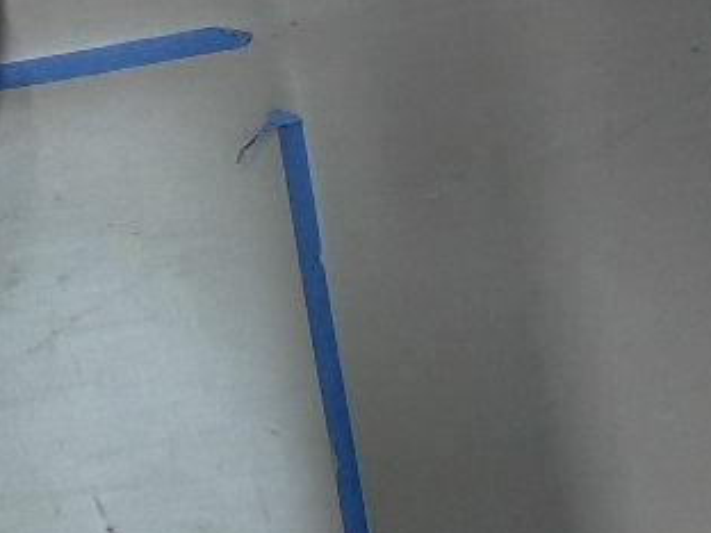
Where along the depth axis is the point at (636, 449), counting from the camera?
About 43.9 cm

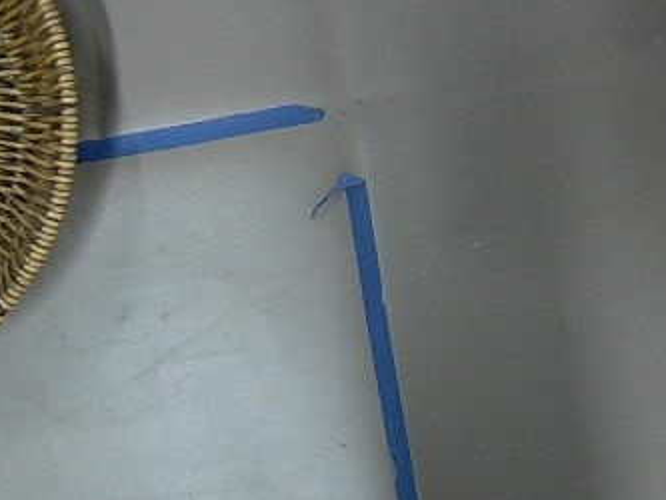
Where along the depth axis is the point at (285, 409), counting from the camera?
About 44.2 cm

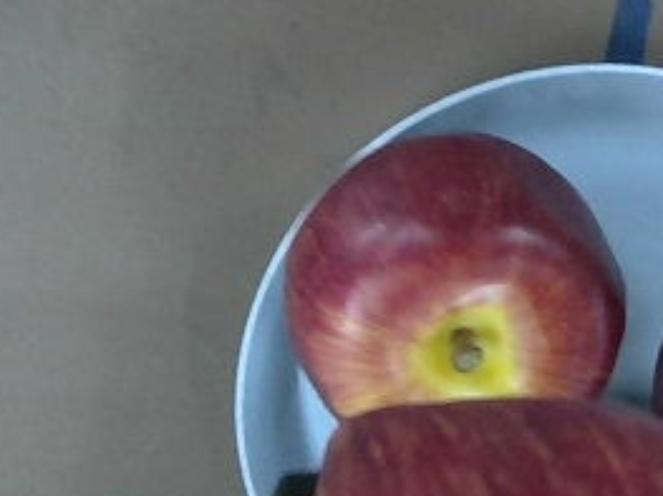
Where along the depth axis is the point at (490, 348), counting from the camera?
About 24.7 cm

